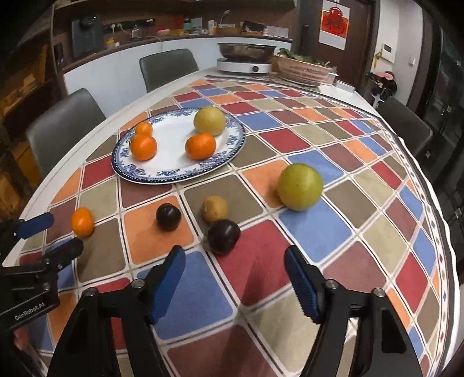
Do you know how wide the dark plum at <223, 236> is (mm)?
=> 26 mm
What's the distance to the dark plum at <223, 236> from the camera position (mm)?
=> 144 mm
